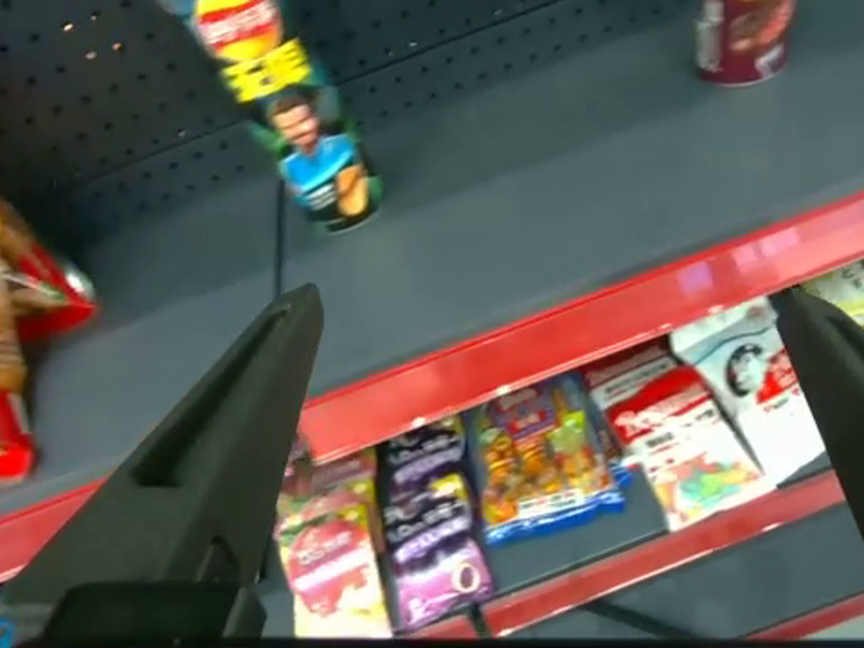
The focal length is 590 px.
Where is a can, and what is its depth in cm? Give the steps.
Position in the image: (746, 36)
Endpoints: (697, 43), (785, 43)
Apparent span = 785 − 697 = 88 px
True span ≈ 6.2 cm
Depth = focal length × true span ÷ apparent span = 590 × 6.2 ÷ 88 = 41.6 cm
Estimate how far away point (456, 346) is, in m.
0.340
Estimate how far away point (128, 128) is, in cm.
51.7
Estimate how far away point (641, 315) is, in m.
0.347
